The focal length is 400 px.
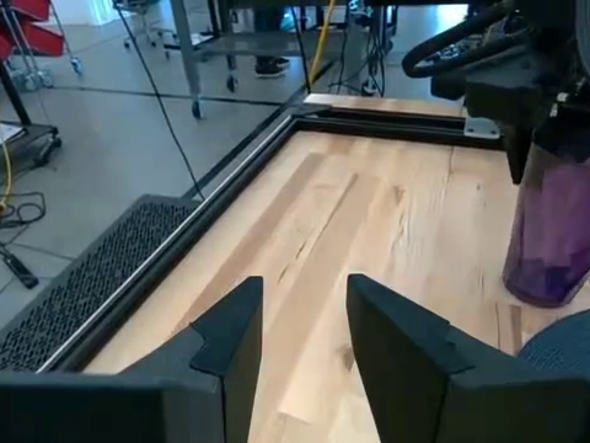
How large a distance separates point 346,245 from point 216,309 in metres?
0.403

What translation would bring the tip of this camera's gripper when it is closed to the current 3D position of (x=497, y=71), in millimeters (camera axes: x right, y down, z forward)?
(135, -123, 172)

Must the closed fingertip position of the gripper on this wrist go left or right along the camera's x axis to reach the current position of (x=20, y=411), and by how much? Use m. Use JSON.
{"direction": "left", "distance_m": 0.028}

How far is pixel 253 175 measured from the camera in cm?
61.5

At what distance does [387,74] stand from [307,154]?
2729mm

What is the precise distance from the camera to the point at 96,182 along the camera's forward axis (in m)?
2.234

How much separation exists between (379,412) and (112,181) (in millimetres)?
2418

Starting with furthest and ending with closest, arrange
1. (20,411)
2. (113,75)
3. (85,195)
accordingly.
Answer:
1. (113,75)
2. (85,195)
3. (20,411)

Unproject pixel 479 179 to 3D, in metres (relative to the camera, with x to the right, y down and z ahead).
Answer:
(0.259, -0.059, 0.573)

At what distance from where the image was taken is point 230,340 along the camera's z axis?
2.64 inches

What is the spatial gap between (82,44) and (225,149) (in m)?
3.411

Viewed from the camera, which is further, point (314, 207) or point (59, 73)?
point (59, 73)

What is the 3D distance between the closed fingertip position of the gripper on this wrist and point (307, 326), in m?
0.289

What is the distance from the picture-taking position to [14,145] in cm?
241.5

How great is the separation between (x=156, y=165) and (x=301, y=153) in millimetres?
1894

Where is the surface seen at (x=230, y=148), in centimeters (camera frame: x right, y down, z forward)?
(-40.4, -45.4, 246.6)

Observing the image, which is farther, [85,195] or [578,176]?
[85,195]

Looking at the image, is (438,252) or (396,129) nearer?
(438,252)

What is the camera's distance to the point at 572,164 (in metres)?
0.295

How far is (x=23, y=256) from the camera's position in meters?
1.745

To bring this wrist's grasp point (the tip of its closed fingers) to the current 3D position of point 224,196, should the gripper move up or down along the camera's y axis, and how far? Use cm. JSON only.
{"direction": "up", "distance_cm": 5.5}

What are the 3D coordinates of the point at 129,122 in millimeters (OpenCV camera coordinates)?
(-1238, -740, 2912)

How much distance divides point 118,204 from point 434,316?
218.7 cm

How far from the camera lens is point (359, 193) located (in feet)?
1.853

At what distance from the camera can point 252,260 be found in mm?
467

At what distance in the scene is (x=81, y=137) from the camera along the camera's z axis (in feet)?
9.015

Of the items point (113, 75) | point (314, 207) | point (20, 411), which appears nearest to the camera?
point (20, 411)
